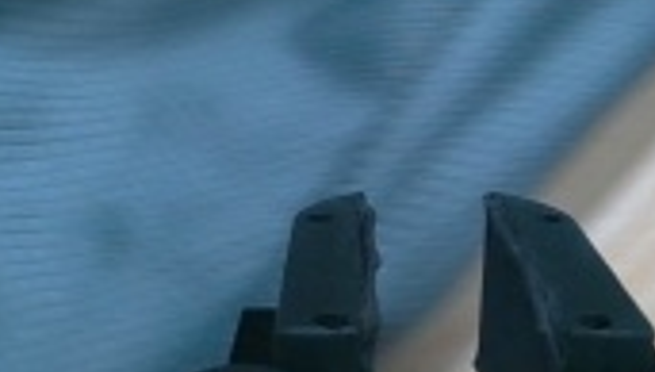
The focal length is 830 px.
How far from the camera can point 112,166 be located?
0.161 m

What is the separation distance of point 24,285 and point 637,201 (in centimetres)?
11.2

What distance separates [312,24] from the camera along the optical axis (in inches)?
6.86

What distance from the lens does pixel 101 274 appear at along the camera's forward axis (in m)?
0.149

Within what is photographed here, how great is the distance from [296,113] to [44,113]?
4.9 cm

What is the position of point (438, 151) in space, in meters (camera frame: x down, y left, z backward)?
(-0.006, -0.019, -0.145)

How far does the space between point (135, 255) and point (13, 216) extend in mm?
25

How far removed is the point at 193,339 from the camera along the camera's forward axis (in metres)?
0.134

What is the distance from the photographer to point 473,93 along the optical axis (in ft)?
0.497

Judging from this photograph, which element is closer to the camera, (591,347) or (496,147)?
(591,347)

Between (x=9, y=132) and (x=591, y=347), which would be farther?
(x=9, y=132)

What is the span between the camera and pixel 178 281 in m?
0.143

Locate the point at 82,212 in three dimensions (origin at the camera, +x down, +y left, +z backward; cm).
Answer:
(0.5, 4.6, -15.6)

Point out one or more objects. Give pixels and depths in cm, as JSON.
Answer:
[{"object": "cloth", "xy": [300, 124], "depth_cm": 16.3}]

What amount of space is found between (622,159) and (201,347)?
86mm

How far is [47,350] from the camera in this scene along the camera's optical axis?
5.51 inches

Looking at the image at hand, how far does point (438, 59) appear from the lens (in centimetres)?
15.7
